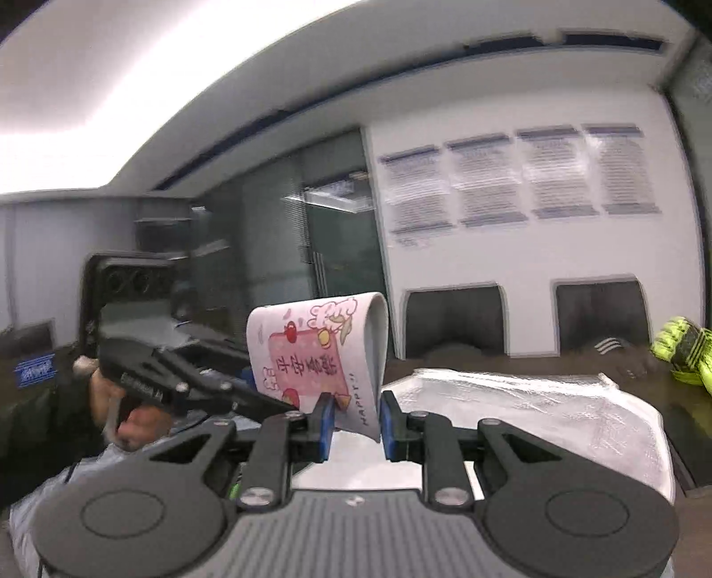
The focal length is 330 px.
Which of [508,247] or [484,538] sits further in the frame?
[508,247]

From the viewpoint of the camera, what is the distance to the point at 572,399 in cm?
32.8

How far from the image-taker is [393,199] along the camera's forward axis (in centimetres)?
307.2

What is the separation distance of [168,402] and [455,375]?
366 mm

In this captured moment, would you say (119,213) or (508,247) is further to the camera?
(119,213)

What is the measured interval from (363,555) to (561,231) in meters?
3.014

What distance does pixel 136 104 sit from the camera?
1789mm

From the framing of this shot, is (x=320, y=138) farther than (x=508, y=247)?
Yes

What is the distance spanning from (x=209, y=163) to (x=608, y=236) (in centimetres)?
434.4

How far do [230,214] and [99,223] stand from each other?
188.7 cm

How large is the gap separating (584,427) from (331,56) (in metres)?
2.779

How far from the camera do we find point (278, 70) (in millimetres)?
2041

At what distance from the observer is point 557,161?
223.1 centimetres

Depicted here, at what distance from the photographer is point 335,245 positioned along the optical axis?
137.79 inches

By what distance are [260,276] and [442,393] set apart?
13.019ft

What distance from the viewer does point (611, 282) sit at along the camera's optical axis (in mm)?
1144

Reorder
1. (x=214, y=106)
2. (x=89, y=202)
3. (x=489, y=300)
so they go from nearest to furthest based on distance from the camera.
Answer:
(x=489, y=300) → (x=214, y=106) → (x=89, y=202)

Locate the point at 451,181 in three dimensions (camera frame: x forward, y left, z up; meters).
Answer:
(2.754, -0.882, 1.294)

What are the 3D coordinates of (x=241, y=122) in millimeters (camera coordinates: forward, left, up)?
(2757, 1148, 2011)

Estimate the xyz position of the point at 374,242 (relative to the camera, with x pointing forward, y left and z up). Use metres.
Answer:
(3.270, -0.189, 0.803)

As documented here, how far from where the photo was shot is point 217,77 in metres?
1.803

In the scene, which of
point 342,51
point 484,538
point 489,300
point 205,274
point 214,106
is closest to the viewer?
point 484,538

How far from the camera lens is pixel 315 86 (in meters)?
2.346
